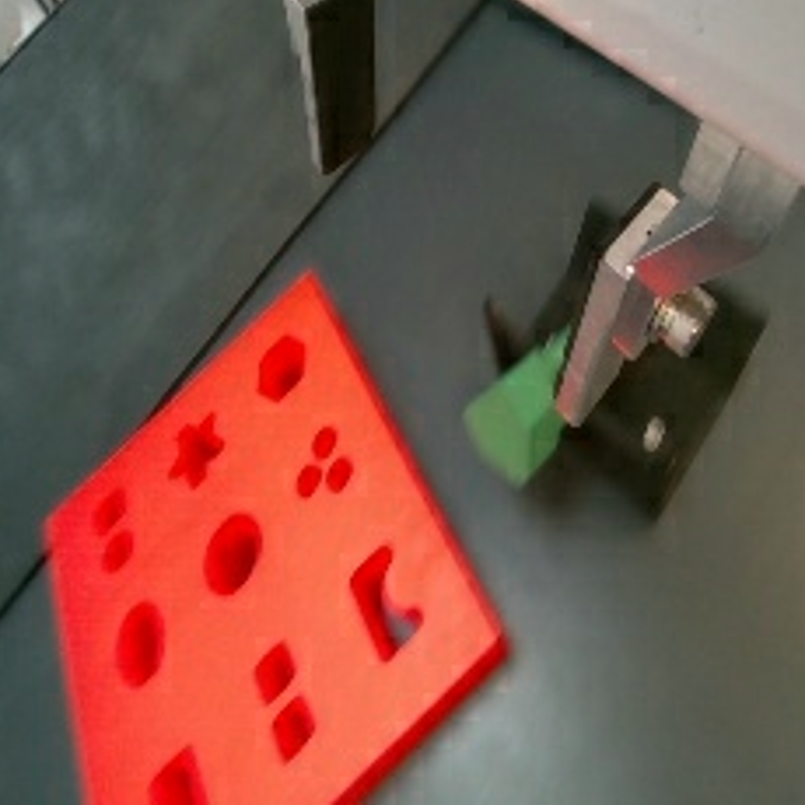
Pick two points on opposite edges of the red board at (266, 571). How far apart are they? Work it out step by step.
Real span ≈ 24.1 cm
Endpoints: (66, 677), (426, 488)
Apparent span = √((426 - 66)² + (677 - 488)²) = 407 px
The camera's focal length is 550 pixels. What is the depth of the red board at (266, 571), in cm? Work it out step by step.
Depth = focal length × real span / apparent span = 550 × 24.1 / 407 = 32.6 cm
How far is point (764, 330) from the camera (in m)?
0.343
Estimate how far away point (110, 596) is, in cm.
34.7
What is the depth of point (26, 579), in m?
0.429
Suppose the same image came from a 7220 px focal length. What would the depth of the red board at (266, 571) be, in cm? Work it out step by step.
Depth = focal length × real span / apparent span = 7220 × 24.1 / 407 = 427.5 cm
